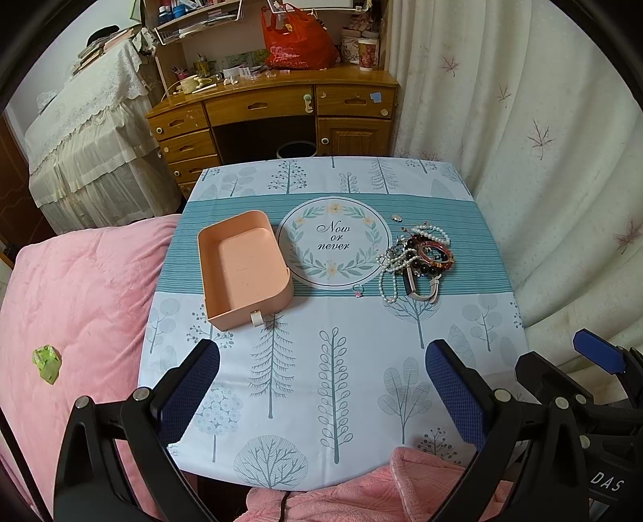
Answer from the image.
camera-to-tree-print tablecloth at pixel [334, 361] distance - 0.32 metres
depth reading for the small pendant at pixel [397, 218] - 0.45 metres
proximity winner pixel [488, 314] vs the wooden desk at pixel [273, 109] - pixel [488, 314]
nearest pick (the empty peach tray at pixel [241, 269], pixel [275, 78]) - the empty peach tray at pixel [241, 269]
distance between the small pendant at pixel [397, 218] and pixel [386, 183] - 0.11 metres
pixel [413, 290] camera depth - 0.35 metres
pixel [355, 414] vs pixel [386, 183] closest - pixel [355, 414]
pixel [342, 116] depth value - 0.92 metres
